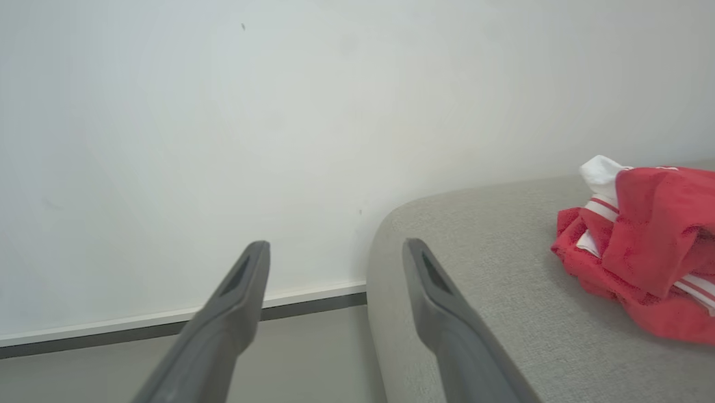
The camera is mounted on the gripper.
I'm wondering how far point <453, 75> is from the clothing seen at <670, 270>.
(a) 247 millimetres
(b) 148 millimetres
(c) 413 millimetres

(c)

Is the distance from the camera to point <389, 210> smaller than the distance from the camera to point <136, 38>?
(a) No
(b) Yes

(a)

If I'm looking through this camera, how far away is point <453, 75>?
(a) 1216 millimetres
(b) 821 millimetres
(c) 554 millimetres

(c)

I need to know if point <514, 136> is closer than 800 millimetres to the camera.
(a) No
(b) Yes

(b)

